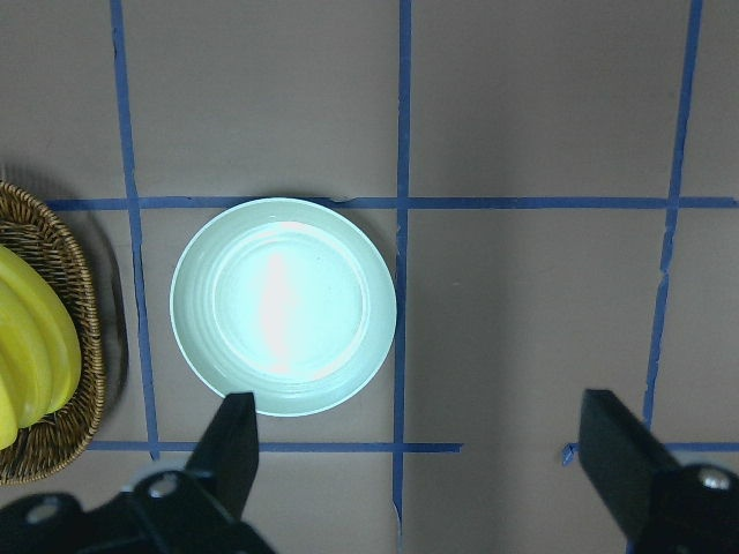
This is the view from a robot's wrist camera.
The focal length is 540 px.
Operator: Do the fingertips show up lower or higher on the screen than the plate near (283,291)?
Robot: lower
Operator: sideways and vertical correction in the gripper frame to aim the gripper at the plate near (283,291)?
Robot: left 104 mm / down 43 mm
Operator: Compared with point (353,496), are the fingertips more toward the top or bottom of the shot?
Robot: top
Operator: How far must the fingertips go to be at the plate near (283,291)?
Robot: 340 mm
